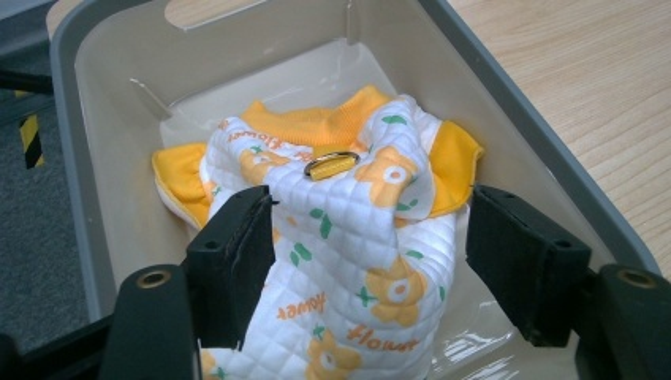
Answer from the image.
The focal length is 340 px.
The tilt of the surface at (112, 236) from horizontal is 88°.
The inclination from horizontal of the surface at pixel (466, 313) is 3°.
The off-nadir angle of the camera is 22°.
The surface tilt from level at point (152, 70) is 85°.
